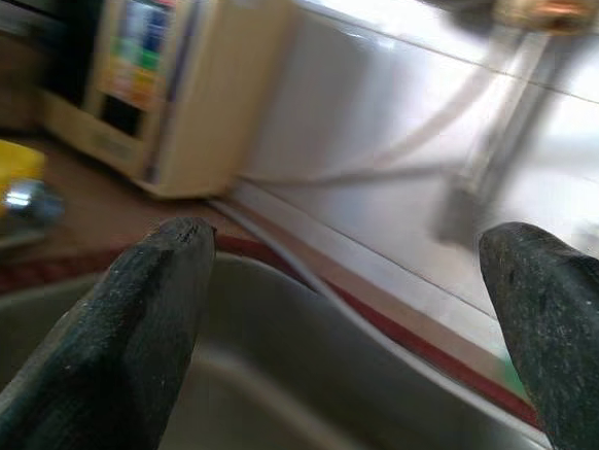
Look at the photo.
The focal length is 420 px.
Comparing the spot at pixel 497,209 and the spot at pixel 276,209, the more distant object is the spot at pixel 276,209.
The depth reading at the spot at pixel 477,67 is 43.5 cm.
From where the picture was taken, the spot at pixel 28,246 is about 29.2 cm away.
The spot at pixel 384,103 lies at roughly 48.4 cm from the camera.
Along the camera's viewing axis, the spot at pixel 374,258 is 50.4 cm out.
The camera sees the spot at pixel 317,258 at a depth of 51.4 cm.
